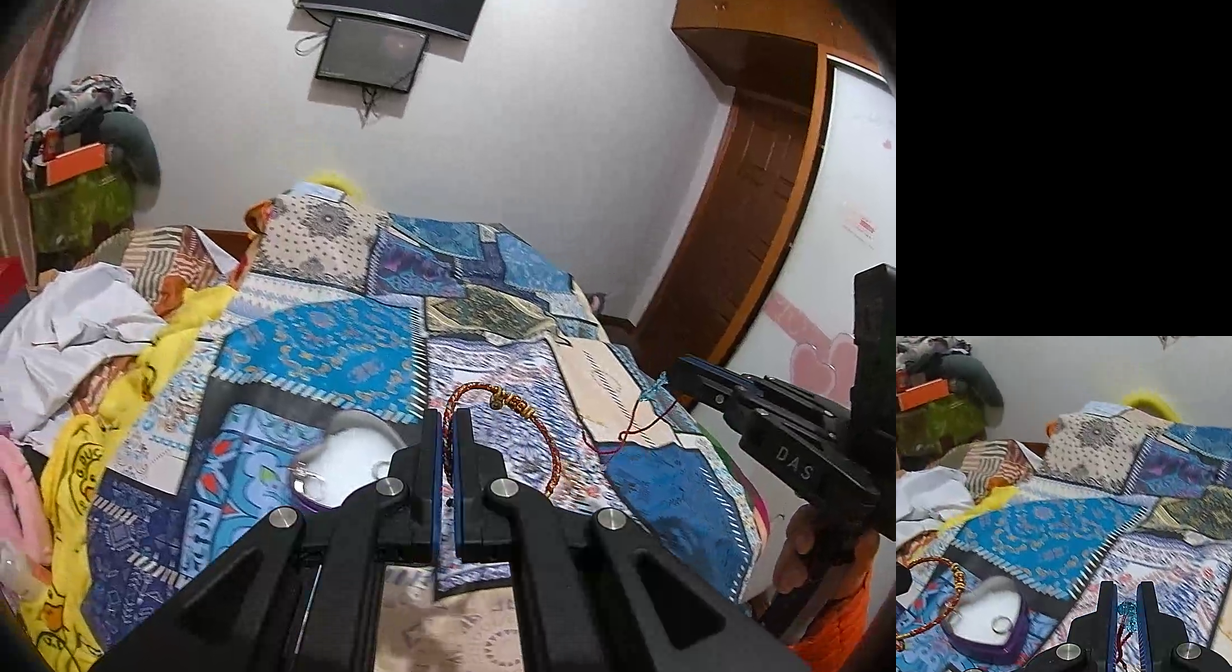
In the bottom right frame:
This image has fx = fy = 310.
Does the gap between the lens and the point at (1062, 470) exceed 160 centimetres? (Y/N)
N
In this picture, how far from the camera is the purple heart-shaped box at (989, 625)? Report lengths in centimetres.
approximately 29.9 centimetres
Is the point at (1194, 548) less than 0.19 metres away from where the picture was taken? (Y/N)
N
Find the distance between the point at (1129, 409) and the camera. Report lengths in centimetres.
approximately 86.9 centimetres
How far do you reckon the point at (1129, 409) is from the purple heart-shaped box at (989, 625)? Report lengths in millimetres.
approximately 751 millimetres
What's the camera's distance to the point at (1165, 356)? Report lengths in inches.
approximately 51.1 inches
